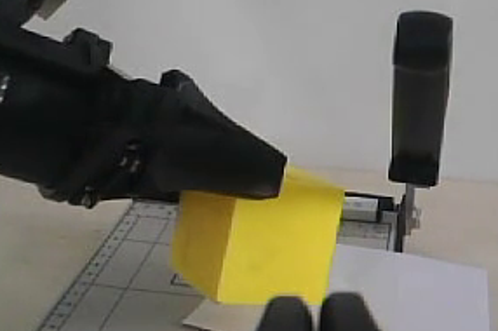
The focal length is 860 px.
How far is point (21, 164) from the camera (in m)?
0.353
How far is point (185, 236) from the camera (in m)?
0.428
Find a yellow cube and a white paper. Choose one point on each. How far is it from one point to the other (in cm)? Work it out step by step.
Yellow cube: pixel (242, 249), depth ≈ 39.3 cm
White paper: pixel (429, 305), depth ≈ 47.0 cm
Offset across the image ≈ 10.4 cm
Depth offset = 47.0 - 39.3 = 7.7 cm
Total distance = sqrt(offset across the image^2 + depth offset^2) = sqrt(10.4^2 + 7.7^2) = 12.9 cm
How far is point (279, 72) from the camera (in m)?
0.698
